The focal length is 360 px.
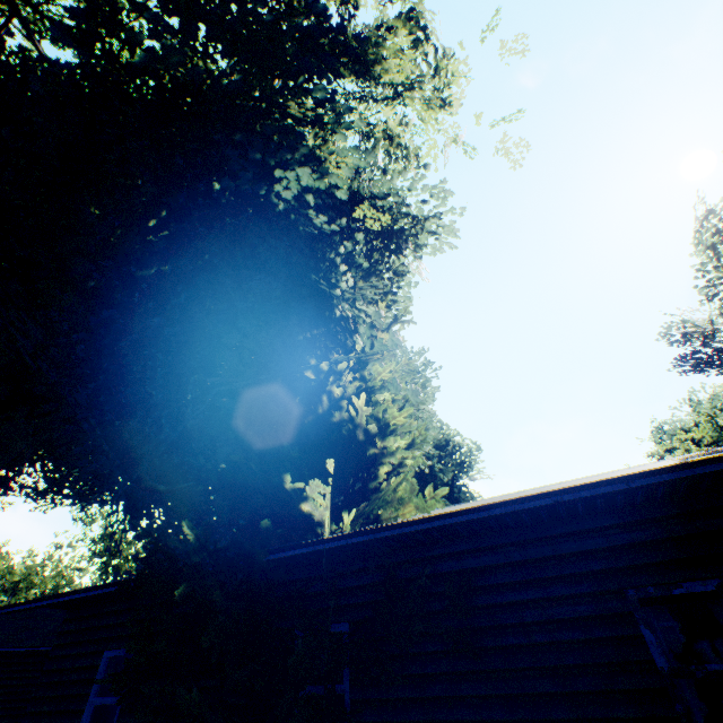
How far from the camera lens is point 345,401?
7.77 m

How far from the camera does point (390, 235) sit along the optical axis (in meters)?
13.2

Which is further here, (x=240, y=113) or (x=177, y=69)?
(x=240, y=113)

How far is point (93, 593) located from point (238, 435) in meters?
4.09

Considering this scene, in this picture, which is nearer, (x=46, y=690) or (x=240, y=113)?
(x=240, y=113)

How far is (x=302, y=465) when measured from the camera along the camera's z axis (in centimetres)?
787

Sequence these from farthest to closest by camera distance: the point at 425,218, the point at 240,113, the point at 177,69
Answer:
the point at 425,218 → the point at 240,113 → the point at 177,69

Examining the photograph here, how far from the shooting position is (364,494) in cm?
800

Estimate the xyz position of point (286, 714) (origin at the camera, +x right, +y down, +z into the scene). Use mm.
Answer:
(-916, 4307, 4410)

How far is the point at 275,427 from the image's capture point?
8078 mm

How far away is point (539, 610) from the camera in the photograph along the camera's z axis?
15.8 feet

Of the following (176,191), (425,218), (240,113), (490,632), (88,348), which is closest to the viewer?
(490,632)

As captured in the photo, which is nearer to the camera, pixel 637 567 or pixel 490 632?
pixel 637 567

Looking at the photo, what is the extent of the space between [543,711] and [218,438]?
32.5 ft

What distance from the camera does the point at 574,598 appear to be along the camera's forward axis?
15.5 feet

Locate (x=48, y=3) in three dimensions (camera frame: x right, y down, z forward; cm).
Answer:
(-850, -970, 980)

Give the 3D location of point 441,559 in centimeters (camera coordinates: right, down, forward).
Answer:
(126, 314, 573)

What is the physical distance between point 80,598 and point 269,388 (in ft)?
18.6

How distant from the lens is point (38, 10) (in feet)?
22.2

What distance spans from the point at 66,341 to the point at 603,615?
348 inches

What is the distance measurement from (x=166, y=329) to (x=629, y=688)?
10159 millimetres

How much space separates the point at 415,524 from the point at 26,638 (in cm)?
2082

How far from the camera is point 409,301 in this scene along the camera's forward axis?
550 inches
